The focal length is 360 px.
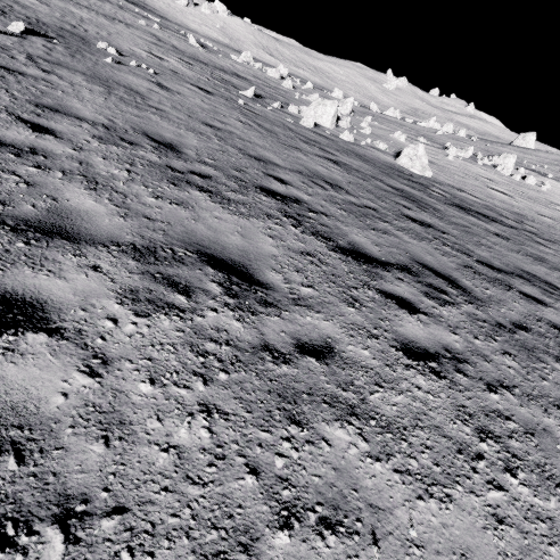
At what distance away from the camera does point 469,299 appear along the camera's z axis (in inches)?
228

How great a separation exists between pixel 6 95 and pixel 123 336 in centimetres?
590

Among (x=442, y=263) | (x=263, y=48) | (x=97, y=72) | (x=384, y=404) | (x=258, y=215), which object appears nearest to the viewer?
(x=384, y=404)

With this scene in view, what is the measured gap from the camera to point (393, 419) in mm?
3018

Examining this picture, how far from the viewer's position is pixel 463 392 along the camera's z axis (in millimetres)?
3655

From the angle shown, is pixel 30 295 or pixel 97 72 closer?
pixel 30 295

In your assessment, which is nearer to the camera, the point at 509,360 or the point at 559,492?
the point at 559,492

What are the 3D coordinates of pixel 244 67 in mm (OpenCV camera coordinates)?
(-3033, -18604, 31292)

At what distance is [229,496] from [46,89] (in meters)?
8.25

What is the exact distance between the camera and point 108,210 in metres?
4.28

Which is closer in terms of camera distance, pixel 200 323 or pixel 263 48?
pixel 200 323

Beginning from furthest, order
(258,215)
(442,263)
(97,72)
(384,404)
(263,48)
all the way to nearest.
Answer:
(263,48)
(97,72)
(442,263)
(258,215)
(384,404)

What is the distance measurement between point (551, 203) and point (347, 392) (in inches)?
1022

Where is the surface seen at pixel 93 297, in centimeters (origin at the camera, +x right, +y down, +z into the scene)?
(-148, 13, 306)

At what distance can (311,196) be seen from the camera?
753 cm

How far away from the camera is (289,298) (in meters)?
4.01

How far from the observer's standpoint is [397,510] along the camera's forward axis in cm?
237

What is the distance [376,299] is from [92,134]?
522cm

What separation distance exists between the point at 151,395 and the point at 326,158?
10484mm

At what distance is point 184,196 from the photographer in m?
5.32

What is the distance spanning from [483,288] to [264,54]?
264ft

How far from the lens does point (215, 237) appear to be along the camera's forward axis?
4.60 m

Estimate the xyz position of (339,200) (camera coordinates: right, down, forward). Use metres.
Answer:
(1.36, -1.79, 8.00)
